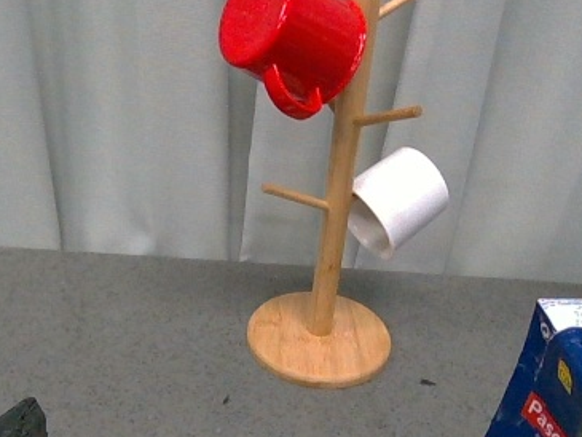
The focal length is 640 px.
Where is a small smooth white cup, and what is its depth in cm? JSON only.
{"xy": [402, 192], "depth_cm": 49.6}
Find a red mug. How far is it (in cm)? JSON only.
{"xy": [297, 34], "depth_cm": 37.7}
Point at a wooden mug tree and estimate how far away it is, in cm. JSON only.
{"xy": [314, 337], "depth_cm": 56.9}
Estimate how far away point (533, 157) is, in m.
0.624
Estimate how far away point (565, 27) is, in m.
0.554
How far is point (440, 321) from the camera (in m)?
0.624
